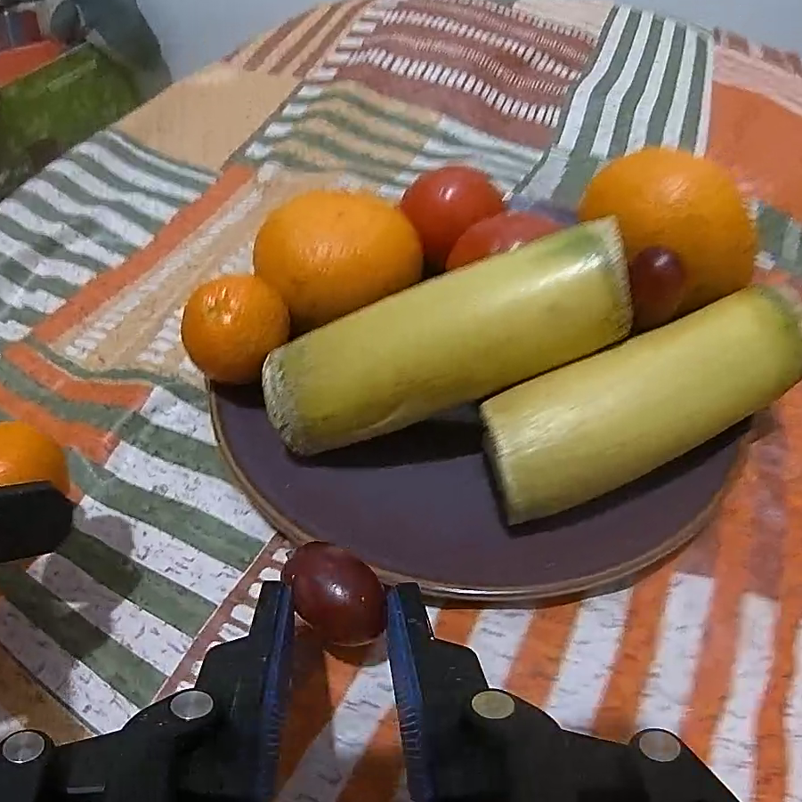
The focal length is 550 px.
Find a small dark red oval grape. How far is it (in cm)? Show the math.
Position in the image: (337, 595)
Edges: (311, 627), (360, 561)
Apparent span = sqrt((360 - 311)^2 + (627 - 561)^2) = 82 px
Physical span ≈ 1.9 cm
Distance from the camera = focal length * physical span / apparent span = 550 * 1.9 / 82 = 12.7 cm
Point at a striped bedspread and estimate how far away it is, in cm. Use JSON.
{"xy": [738, 647], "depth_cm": 11.2}
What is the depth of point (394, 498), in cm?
16.4
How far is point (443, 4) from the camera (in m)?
0.353
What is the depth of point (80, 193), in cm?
30.7
